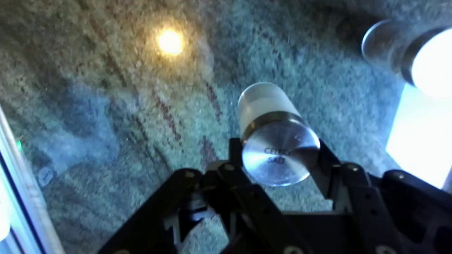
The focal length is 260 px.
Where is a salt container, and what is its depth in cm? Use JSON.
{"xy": [270, 100], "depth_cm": 17.3}
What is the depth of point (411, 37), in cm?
18.1
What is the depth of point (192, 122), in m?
0.304
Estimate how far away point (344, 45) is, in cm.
25.3
